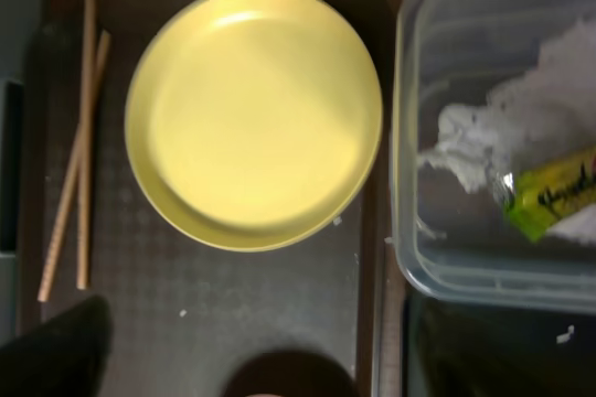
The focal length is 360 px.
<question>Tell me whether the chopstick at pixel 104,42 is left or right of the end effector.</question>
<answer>left</answer>
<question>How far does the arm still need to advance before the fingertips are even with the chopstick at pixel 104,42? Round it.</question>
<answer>~25 centimeters</answer>
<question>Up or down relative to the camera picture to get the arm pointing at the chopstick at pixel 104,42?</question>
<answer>up</answer>
